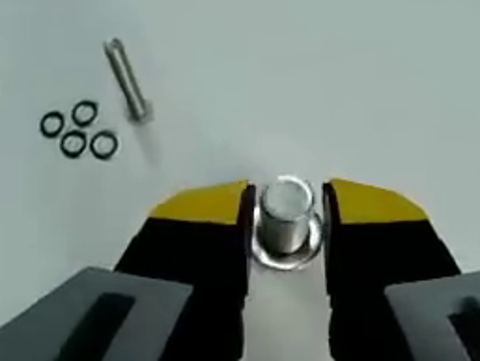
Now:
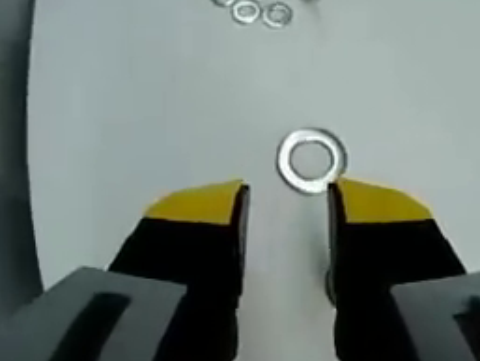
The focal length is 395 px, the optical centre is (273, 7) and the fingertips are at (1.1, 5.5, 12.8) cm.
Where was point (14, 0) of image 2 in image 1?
out of view
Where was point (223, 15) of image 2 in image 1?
[54, 147]
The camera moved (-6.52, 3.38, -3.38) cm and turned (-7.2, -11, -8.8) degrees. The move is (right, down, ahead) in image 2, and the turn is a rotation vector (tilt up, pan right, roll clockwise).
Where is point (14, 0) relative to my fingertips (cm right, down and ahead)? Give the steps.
Match in image 1: out of view, so can't triangulate
Depth by eye ≈ 26.3 cm
Right of the camera ≈ -20.5 cm
Down from the camera ≈ -0.5 cm
From the fingertips = (right, down, depth) - fingertips = (-20.5, -0.5, 26.3) - (1.1, 5.5, 12.8) = (-21.6, -6.0, 13.5) cm
Would the fingertips close on that exact spot? no
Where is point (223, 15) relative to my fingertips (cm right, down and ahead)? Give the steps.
Match in image 1: (54, 147)
Lens distortion: too large to triangulate
Depth by eye ≈ 26.1 cm
Right of the camera = (x - centre x) * depth / focal length = (223 - 273) * 26.1 / 395 = -3.3 cm
Down from the camera = (y - centre y) * depth / focal length = (15 - 7) * 26.1 / 395 = 0.5 cm
From the fingertips = (right, down, depth) - fingertips = (-3.3, 0.5, 26.1) - (1.1, 5.5, 12.8) = (-4.4, -5.0, 13.3) cm
Would the fingertips close on that exact spot? no
